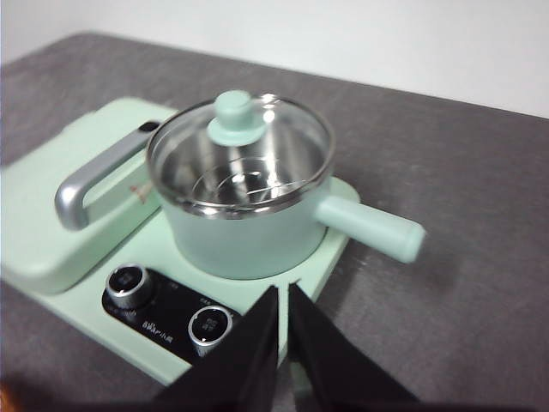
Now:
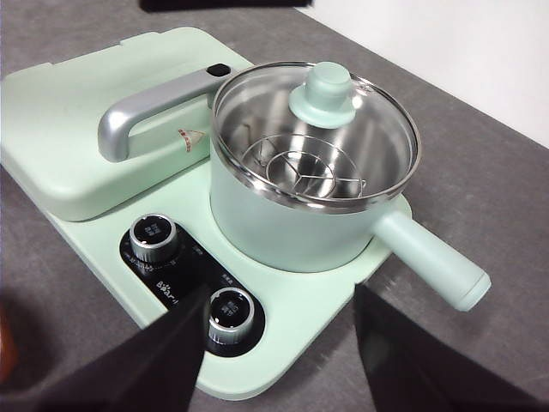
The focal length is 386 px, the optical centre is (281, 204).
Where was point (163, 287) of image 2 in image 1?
[149, 326]
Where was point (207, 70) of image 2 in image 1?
[138, 131]
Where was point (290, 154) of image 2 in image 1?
[233, 178]
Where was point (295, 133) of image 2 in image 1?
[231, 160]
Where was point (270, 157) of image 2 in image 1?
[216, 186]
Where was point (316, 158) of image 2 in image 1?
[257, 174]
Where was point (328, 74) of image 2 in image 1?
[232, 100]
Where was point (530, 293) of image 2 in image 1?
[490, 233]
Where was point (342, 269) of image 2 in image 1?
[307, 262]
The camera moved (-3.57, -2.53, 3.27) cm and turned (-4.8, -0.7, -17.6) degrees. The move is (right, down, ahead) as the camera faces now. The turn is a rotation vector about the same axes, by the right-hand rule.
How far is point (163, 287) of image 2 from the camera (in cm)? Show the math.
Match in image 1: (149, 326)
Lens distortion: small
With the camera's turn undone = (149, 326) rotated by (4.8, 0.7, 17.6) degrees = (131, 248)
Parallax in y = 248 - 287 = -39 px
Pixels from centre = 248 - 204 = 44 px
Depth = (focal length * move down - pixels from centre * move ahead) / parallax = (386 * (-2.53) - 44 * 3.27) / (-39) = (-976.58 - 143.88) / (-39) = -1120.46 / (-39) = 28.7 cm
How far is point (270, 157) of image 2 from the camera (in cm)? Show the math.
Match in image 1: (216, 186)
Lens distortion: small
With the camera's turn undone = (216, 186) rotated by (4.8, 0.7, 17.6) degrees = (234, 136)
Parallax in x = 234 - 270 = -36 px
Pixels from centre = 234 - 281 = -47 px
Depth = (focal length * move right - pixels from centre * move ahead) / parallax = (386 * (-3.57) - (-47) * 3.27) / (-36) = (-1378.02 - (-153.69)) / (-36) = -1224.33 / (-36) = 34.0 cm
